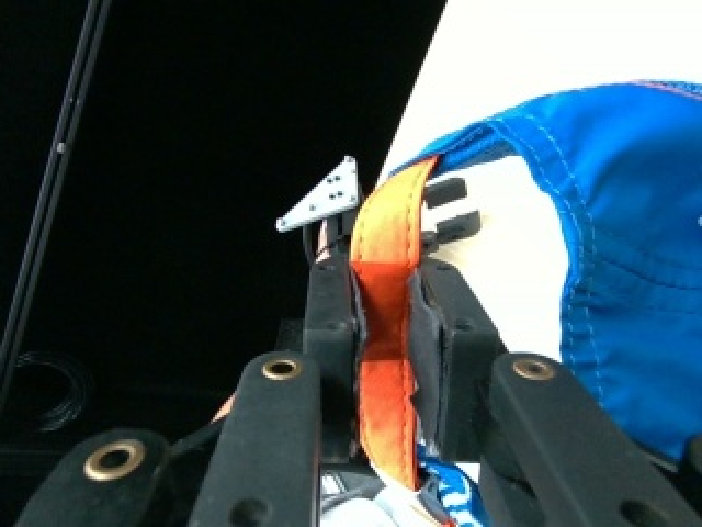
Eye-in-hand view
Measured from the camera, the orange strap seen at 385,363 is 4.6 inches away.
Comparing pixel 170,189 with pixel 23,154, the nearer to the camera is pixel 23,154.
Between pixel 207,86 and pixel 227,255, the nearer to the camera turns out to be pixel 207,86.
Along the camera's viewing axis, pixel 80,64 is 39.3 inches out.
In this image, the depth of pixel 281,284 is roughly 56.1 inches.
